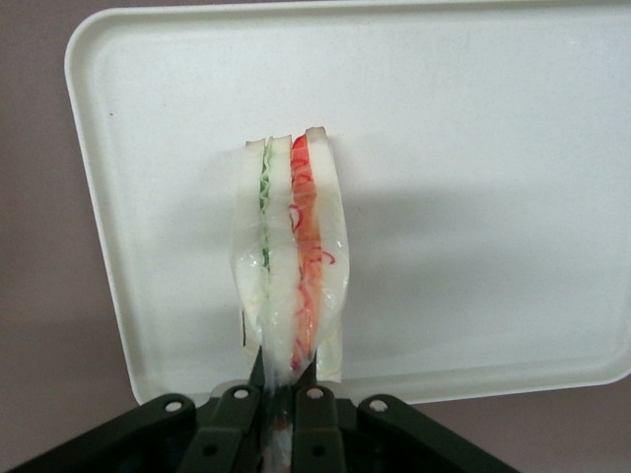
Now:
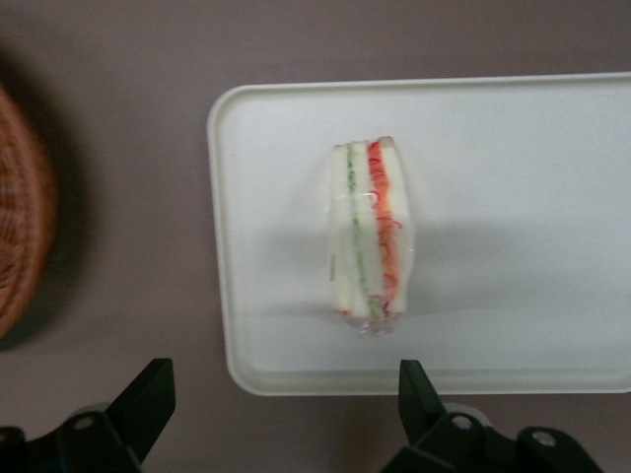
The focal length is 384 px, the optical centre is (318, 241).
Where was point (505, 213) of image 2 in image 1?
[473, 180]
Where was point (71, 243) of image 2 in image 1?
out of view
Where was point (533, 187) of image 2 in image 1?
[507, 146]
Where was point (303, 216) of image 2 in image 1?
[215, 194]
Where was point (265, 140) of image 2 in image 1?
[153, 91]
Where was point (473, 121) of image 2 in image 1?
[431, 60]
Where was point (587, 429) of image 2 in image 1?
[565, 425]
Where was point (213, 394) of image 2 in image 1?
hidden
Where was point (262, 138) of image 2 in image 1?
[149, 88]
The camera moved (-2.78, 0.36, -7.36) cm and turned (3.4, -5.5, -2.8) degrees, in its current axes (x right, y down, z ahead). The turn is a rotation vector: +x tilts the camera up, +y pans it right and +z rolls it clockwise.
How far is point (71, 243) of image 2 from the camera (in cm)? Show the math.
In image 1: out of view, so can't triangulate
Estimated depth ≈ 33.3 cm
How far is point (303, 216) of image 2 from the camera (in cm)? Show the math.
In image 1: (215, 194)
Lens distortion: small
Corrected for the turn = (215, 194) rotated by (-3.4, 5.5, 2.8) degrees = (256, 214)
Shift in x = 256 − 303 = -47 px
Pixels from centre = 256 − 318 = -62 px
Depth = (focal length × move right − pixels from centre × move ahead) ÷ shift = (384 × (-2.78) − (-62) × (-7.36)) ÷ (-47) = (-1067.52 − 456.32) ÷ (-47) = -1523.84 ÷ (-47) = 32.4 cm
